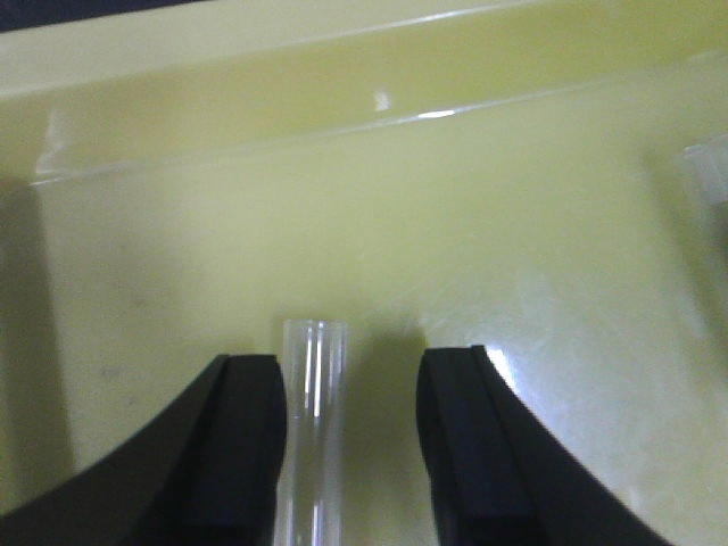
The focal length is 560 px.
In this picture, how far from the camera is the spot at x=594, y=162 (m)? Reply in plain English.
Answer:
Around 0.166 metres.
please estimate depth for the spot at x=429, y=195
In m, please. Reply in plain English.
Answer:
Around 0.163 metres.
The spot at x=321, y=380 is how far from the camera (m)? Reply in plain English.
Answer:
0.149 metres, roughly.
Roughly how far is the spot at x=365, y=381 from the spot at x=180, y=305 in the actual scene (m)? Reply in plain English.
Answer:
~0.055 metres
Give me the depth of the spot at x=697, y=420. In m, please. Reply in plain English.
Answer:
Around 0.152 metres.
